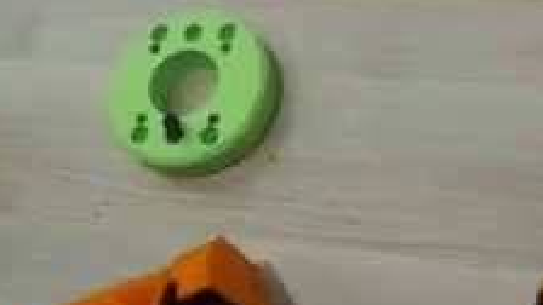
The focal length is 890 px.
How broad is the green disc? 9.0 cm.
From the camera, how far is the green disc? 43.8 cm.
